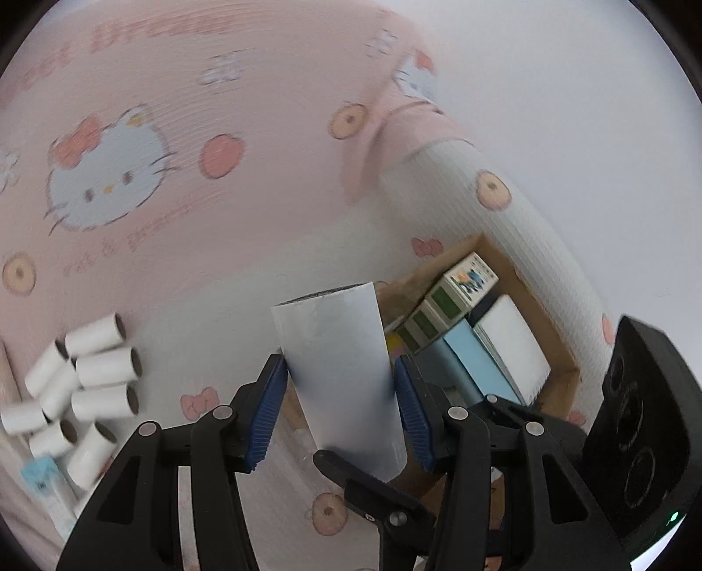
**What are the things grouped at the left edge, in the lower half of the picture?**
They're mostly small white tubes or rolls with dark open ends.

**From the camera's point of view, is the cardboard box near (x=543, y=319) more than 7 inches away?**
Yes.

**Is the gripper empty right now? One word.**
No

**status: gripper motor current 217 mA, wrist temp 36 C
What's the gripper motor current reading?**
It's 217 mA.

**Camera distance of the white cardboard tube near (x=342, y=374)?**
4 inches.

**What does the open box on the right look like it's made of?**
It looks like brown cardboard.

